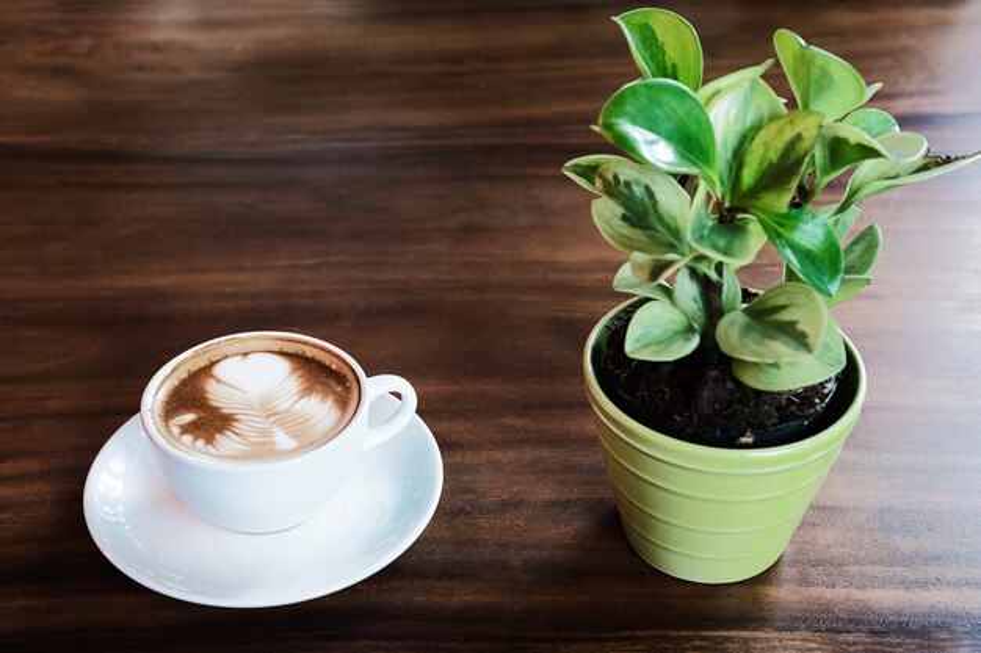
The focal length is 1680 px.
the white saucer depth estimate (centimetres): 72
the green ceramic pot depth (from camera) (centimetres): 66
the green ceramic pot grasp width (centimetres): 12
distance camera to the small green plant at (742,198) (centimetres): 63
